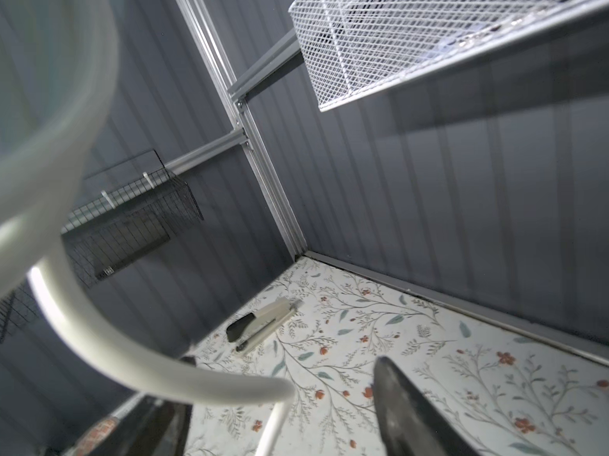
Depth of the spot at pixel 343,155 from the viewer? 51.1 centimeters.
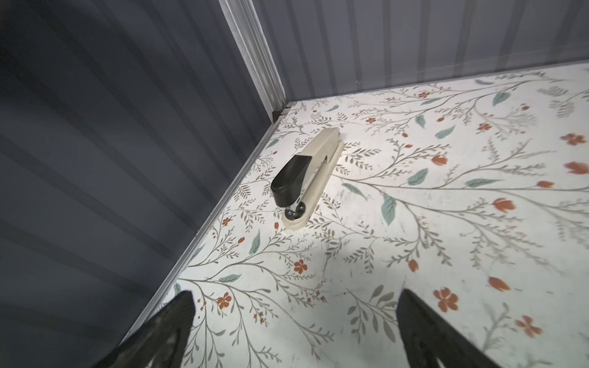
Depth of the spot at pixel 180,328 from the viewer? 8.2 centimeters.
